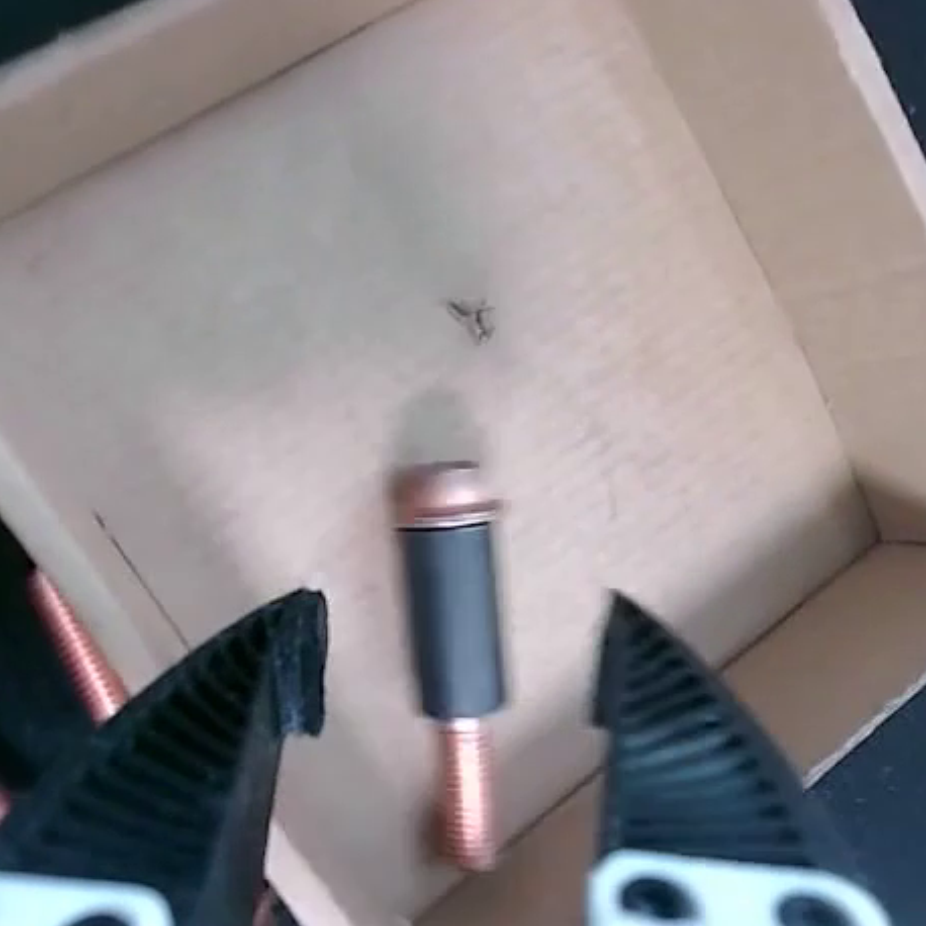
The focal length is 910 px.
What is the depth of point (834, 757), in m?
0.162
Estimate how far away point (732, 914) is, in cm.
7.3
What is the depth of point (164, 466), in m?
0.163
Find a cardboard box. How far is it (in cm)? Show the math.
Location: (154, 261)
Edges: (95, 628), (874, 56)
Size in pixels = sqrt((874 - 95)^2 + (628 - 56)^2) = 966 px
True size ≈ 15.7 cm
Distance from the camera = focal length * true size / size in pixels = 910 * 15.7 / 966 = 14.8 cm
